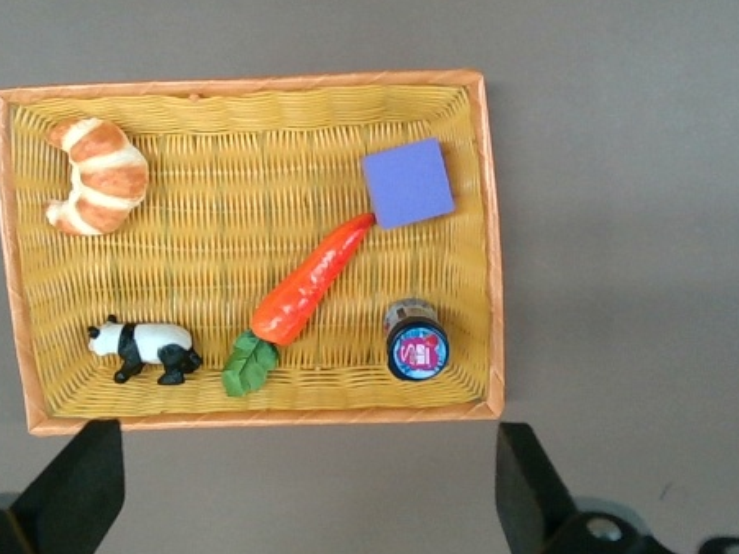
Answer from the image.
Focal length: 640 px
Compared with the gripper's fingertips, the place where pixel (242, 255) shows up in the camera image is higher.
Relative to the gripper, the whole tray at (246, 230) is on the left.
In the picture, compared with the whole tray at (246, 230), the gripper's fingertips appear lower.
